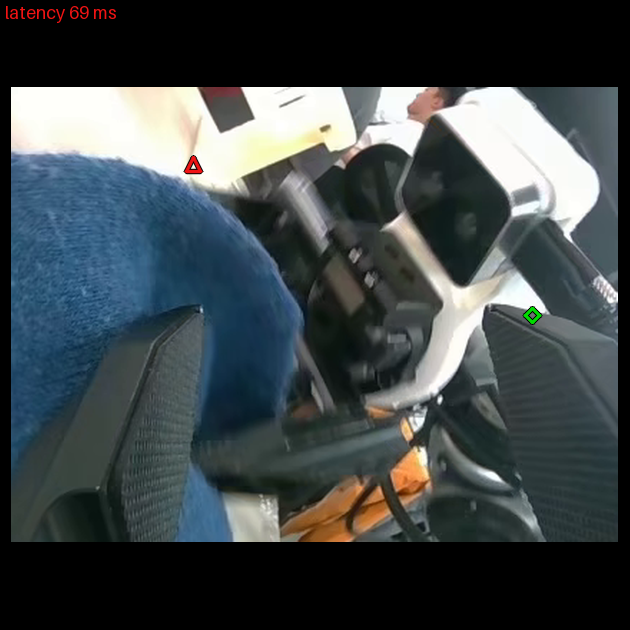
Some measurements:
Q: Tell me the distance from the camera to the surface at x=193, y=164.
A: The surface at x=193, y=164 sits about 37.2 cm away.
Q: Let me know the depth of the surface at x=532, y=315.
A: The camera is 9.5 cm from the surface at x=532, y=315.
